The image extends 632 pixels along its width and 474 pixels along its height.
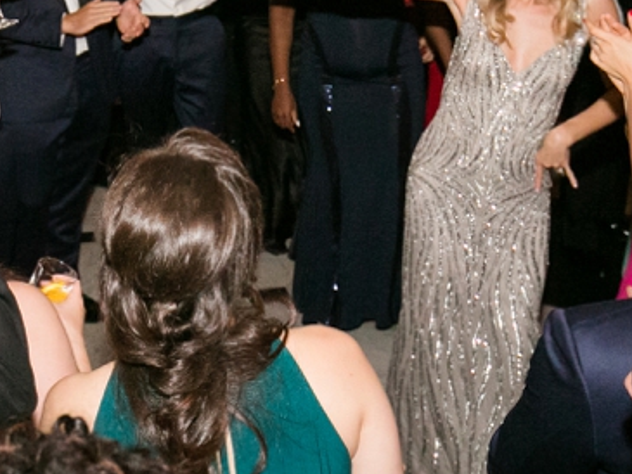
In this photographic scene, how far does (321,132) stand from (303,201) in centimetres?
26

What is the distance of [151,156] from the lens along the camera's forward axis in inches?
55.8

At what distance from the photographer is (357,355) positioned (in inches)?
59.2

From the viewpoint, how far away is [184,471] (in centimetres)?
135

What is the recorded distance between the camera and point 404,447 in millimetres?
3009

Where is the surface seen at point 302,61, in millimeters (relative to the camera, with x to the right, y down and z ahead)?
(-45, -555, 3442)

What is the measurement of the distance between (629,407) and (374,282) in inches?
80.5

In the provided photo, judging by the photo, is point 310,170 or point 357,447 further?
point 310,170

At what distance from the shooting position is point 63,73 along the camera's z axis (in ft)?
11.2

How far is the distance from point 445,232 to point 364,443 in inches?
55.4

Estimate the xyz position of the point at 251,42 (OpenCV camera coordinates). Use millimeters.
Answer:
(-235, -717, 3988)

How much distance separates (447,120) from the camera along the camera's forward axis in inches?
113

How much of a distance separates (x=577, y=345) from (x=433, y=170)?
129cm

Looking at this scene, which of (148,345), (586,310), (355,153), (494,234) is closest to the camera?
(148,345)

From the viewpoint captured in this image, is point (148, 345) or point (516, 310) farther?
point (516, 310)

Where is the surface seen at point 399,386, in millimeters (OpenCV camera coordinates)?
(212, 395, 3028)

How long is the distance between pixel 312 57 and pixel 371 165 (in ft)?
1.26

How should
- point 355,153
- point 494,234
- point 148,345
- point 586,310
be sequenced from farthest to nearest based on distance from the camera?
point 355,153, point 494,234, point 586,310, point 148,345

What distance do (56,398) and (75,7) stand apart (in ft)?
7.76

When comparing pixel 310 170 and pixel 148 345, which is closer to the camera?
pixel 148 345

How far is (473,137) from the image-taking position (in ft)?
9.22

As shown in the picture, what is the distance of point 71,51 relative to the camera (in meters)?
3.48

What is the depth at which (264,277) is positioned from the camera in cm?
400
